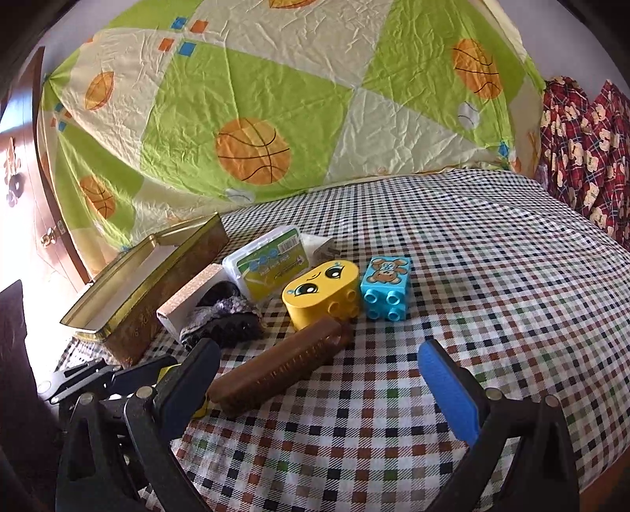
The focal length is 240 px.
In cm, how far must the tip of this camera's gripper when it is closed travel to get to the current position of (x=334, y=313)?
3.7

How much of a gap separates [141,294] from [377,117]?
49.3 centimetres

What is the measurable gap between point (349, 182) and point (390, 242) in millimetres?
274

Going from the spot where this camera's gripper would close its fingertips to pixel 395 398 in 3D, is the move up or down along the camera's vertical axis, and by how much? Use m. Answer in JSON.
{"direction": "down", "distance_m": 0.035}

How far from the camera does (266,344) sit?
178 mm

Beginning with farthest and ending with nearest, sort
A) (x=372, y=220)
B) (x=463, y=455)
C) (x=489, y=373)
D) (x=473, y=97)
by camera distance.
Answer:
(x=473, y=97) > (x=372, y=220) > (x=489, y=373) > (x=463, y=455)

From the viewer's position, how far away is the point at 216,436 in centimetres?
11.5

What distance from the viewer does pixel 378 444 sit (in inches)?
3.84

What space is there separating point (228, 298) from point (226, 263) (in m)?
0.035

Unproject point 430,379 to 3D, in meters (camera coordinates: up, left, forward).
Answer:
(-0.048, -0.050, 0.092)

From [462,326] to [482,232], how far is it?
15.9 centimetres

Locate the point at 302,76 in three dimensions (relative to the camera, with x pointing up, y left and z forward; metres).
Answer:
(0.382, 0.029, 0.361)

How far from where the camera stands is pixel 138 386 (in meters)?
0.120

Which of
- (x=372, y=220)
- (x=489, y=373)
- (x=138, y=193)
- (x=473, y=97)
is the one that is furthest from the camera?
(x=138, y=193)

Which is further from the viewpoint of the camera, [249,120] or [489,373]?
[249,120]

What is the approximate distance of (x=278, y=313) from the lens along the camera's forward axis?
207mm

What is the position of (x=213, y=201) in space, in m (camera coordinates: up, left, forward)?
(0.169, 0.252, 0.528)

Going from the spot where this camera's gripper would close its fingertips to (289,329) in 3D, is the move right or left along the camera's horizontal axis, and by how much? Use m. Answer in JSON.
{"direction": "left", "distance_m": 0.023}

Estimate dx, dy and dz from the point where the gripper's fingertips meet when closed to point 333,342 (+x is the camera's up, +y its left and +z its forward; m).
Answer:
(-0.008, -0.009, 0.017)

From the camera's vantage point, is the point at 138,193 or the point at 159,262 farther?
the point at 138,193

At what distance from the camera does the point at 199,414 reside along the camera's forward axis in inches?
5.03

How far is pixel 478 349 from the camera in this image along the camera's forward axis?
0.410ft

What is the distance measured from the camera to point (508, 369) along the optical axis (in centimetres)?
10.4

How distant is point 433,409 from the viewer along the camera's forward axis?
0.345 ft

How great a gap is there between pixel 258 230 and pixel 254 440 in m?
0.338

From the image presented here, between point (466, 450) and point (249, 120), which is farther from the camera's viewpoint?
point (249, 120)

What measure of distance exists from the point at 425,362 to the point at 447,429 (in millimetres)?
44
